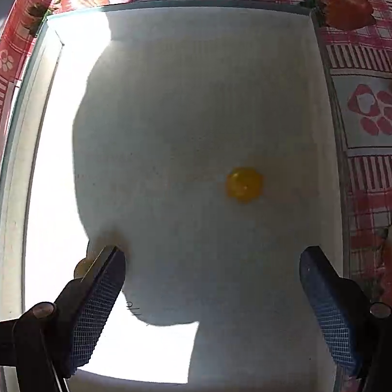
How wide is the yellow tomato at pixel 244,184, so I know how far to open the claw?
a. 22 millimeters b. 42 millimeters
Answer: a
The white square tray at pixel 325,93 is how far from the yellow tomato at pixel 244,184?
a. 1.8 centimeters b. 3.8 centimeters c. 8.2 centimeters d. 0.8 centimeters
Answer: c
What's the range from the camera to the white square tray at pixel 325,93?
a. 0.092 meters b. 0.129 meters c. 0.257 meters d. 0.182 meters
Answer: d
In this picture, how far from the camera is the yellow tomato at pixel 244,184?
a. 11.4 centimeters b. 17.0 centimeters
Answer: b
